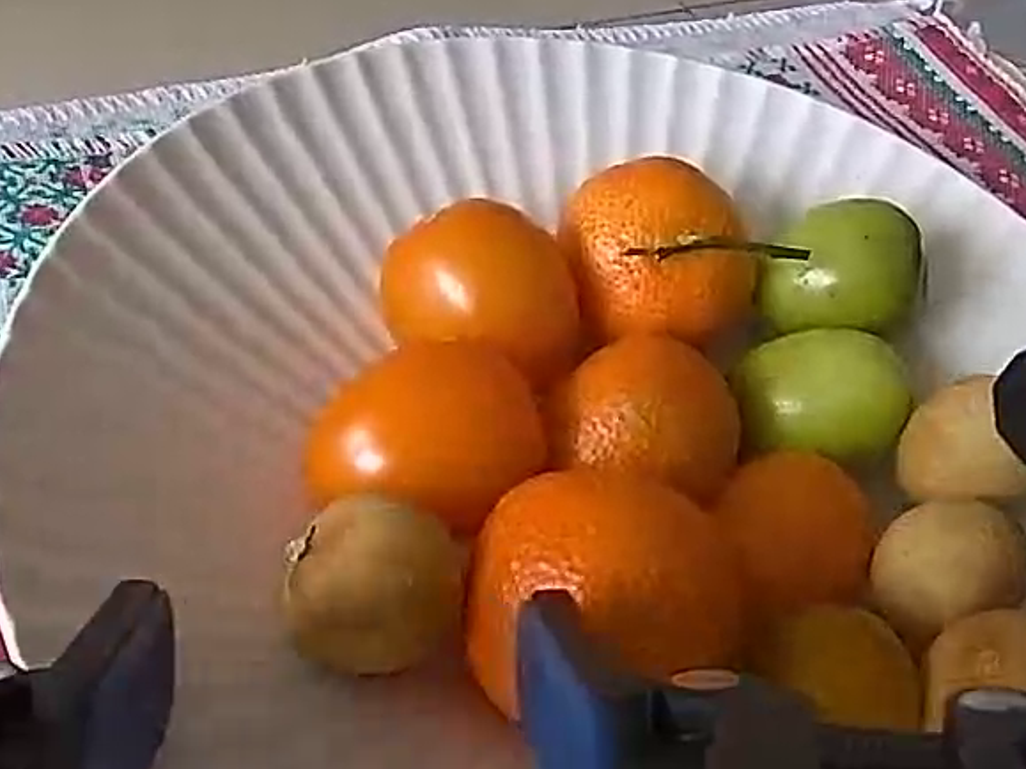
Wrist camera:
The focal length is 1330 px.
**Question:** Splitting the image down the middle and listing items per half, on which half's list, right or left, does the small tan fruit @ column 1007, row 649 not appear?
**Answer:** left

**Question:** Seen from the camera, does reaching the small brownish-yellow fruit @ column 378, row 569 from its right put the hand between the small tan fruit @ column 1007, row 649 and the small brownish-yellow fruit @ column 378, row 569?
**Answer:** yes

